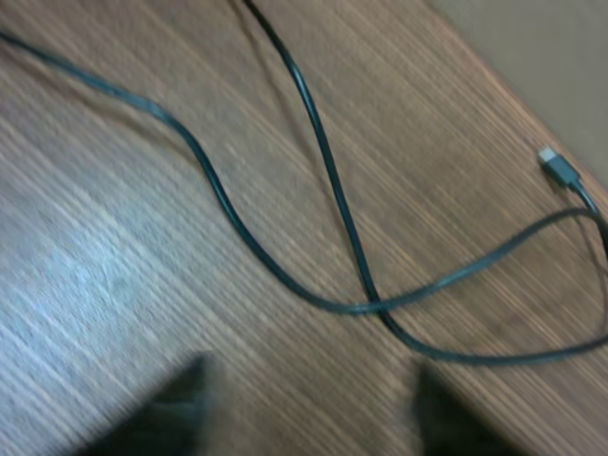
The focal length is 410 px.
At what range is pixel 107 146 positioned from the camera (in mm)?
154

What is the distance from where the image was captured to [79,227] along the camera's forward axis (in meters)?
0.14

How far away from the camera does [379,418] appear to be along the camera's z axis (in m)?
0.15

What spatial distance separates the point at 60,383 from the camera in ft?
0.42

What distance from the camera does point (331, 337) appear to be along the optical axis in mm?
156

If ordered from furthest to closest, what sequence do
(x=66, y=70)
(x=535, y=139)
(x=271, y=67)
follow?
(x=535, y=139)
(x=271, y=67)
(x=66, y=70)

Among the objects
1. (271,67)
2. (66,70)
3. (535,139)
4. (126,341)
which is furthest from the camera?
(535,139)

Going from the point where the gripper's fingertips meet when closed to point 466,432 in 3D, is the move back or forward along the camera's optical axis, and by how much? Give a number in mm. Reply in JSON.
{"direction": "back", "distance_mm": 32}

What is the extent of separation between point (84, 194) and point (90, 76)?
0.05 metres

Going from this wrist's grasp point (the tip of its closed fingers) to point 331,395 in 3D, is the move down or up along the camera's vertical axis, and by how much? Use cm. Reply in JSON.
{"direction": "down", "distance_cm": 2.7}

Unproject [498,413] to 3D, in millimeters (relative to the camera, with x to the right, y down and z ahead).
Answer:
(80, 76, 165)

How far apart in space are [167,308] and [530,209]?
174 mm

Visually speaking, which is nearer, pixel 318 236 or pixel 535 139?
pixel 318 236

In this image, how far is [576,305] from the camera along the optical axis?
19.2cm

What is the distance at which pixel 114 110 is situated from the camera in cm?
15.9

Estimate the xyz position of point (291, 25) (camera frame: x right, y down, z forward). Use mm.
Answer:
(-6, -95, 194)

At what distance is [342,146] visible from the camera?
18.2cm

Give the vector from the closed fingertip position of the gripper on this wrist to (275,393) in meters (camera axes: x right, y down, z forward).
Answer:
(-0.012, 0.024, 0.049)

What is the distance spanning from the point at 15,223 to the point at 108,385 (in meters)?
0.06

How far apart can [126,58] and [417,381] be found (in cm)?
16.2

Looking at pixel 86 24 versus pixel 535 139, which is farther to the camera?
pixel 535 139

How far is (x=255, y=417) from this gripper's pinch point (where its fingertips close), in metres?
0.06

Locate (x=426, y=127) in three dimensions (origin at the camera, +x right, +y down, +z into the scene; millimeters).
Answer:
(59, -49, 198)

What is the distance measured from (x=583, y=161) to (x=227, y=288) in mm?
199

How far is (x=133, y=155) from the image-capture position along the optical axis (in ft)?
0.51

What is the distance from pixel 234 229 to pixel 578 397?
0.549 ft

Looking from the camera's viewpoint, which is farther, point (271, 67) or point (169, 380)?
point (271, 67)
